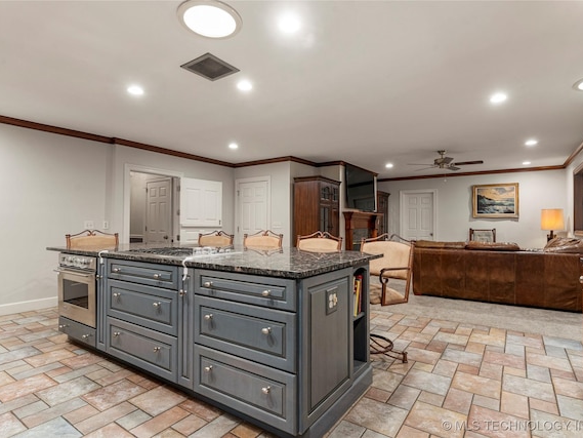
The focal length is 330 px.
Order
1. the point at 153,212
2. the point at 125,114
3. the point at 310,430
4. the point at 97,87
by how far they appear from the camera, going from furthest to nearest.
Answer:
1. the point at 153,212
2. the point at 125,114
3. the point at 97,87
4. the point at 310,430

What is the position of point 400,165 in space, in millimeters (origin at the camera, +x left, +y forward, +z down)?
(-2384, 7082, -1167)

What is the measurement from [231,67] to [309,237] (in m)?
1.85

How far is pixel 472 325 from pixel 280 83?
3181 mm

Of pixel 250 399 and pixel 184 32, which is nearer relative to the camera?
pixel 250 399

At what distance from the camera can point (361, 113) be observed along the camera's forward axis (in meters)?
3.71

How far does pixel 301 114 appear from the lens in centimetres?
377

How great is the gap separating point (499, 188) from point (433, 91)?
588 centimetres

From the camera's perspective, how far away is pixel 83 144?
4.69 metres

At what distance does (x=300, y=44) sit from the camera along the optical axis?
228 centimetres

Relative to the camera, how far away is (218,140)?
16.4 feet

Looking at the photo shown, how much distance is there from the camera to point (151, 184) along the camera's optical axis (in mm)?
6589

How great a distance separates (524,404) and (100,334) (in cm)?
299

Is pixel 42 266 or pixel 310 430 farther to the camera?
pixel 42 266

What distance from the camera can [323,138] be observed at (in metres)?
4.85

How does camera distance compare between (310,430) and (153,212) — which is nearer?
(310,430)

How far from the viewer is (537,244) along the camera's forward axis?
7.31m

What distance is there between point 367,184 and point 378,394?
19.3 feet

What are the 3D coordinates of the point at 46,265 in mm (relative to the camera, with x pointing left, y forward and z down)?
(3200, 4378, 603)

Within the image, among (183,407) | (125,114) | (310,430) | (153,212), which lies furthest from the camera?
(153,212)

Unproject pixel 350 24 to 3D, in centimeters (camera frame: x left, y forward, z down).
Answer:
(-37, 204, -122)

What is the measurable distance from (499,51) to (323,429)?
2729 mm

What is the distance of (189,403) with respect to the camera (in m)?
2.01
